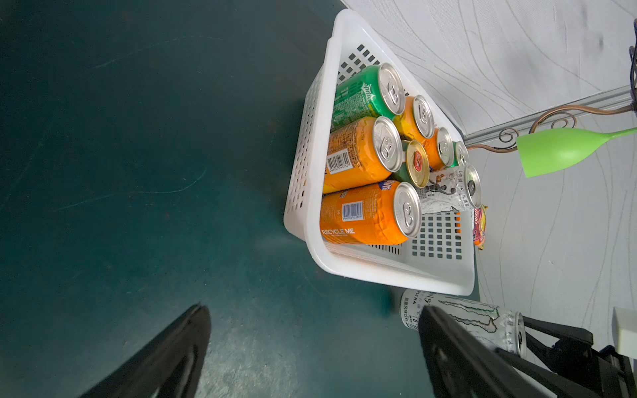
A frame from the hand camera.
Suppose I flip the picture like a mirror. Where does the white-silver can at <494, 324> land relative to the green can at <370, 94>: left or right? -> left
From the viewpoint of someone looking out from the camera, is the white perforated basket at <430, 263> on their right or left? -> right
